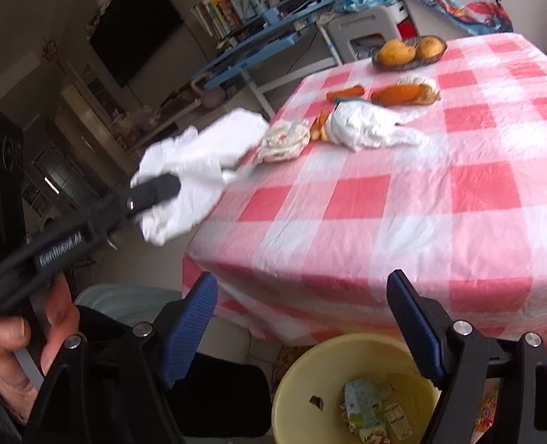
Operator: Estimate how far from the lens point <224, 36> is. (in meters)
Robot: Approximately 1.325 meters.
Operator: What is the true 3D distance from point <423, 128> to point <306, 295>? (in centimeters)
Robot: They're about 21.1 centimeters apart.
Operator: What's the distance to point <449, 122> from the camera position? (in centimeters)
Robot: Close to 22.3 centimeters.
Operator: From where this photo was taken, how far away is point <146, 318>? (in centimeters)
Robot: That's 52.1 centimeters.
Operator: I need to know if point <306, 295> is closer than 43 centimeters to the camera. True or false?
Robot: True
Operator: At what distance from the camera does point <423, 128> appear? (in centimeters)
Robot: Depth: 24.1 centimeters.
